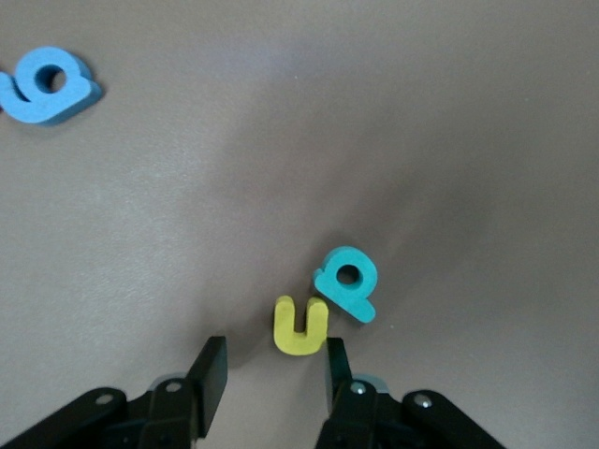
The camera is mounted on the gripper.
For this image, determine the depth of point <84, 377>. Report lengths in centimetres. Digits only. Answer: 16.0
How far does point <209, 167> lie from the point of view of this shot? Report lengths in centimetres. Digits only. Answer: 15.4
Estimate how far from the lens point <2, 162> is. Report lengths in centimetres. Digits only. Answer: 14.8
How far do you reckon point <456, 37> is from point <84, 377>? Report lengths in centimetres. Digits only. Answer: 22.2
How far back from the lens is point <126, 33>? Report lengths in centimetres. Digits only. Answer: 14.6
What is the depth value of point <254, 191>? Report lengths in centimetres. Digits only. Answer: 15.7
